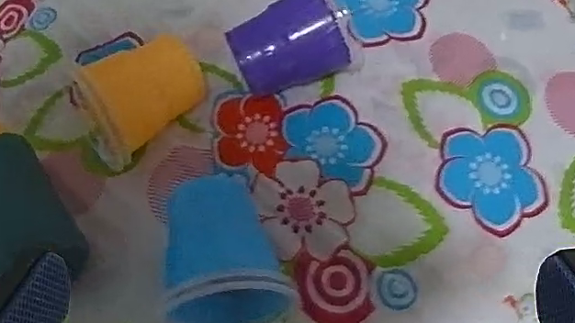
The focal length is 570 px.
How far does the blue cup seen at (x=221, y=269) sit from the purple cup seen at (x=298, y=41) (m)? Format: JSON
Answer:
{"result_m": 0.168}
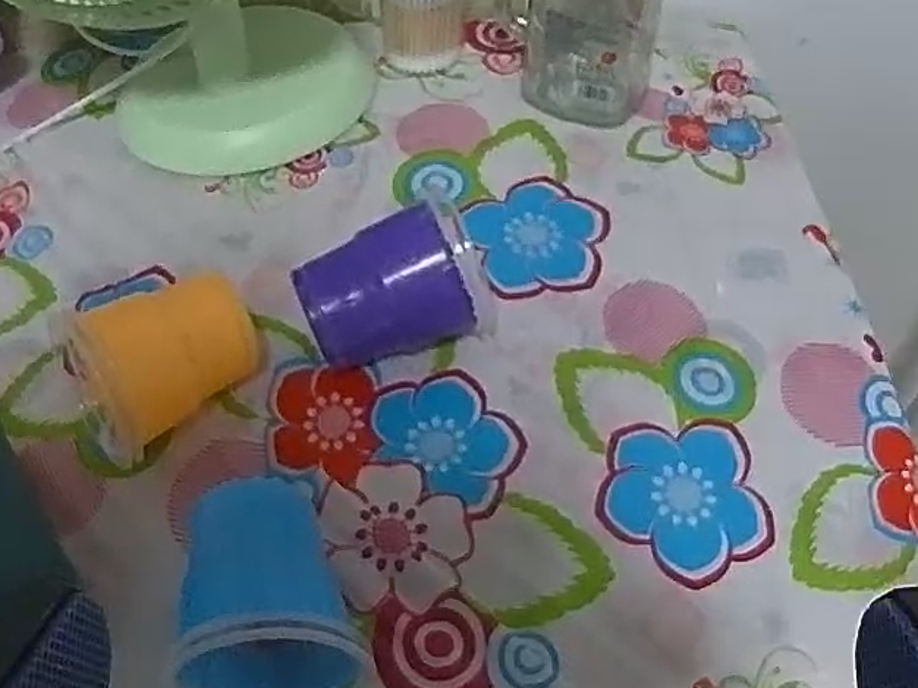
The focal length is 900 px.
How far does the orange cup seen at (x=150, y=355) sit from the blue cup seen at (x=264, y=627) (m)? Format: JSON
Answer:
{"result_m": 0.146}
